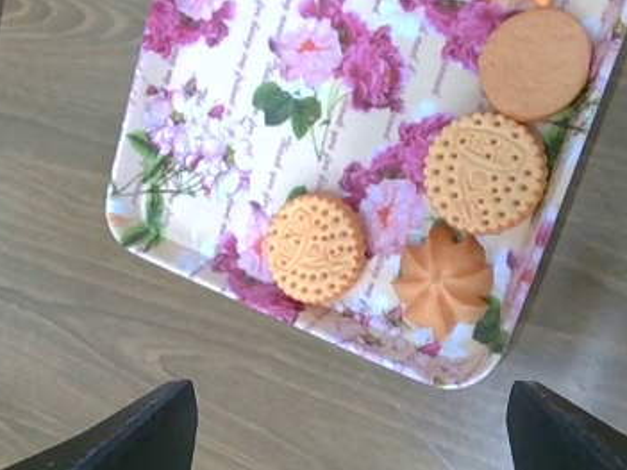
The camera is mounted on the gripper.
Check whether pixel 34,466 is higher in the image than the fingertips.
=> No.
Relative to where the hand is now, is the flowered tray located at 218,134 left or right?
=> Left.
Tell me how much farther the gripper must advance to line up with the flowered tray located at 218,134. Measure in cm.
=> 19.8 cm.
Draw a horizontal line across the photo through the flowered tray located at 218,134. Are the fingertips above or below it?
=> Below.
